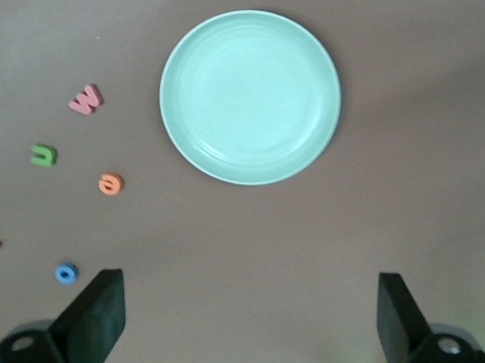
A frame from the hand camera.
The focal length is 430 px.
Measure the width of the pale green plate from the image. 20.1 centimeters.
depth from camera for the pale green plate 49.9 centimeters.
